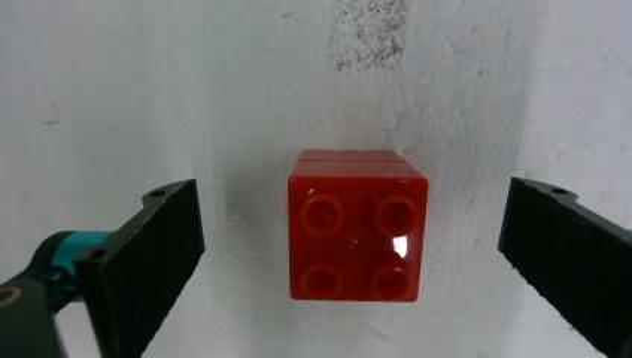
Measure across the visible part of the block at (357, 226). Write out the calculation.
Real span ≈ 3.1 cm
Endpoints: (289, 226), (424, 226)
Span in pixels = 424 - 289 = 135 px
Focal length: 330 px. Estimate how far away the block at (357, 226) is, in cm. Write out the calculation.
Depth = focal length · real span / span in pixels = 330 · 3.1 / 135 = 7.6 cm
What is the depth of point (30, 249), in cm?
12.5
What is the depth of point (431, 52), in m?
0.10
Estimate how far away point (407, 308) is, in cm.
12.7
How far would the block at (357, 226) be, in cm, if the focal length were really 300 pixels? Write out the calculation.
Depth = focal length · real span / span in pixels = 300 · 3.1 / 135 = 6.9 cm
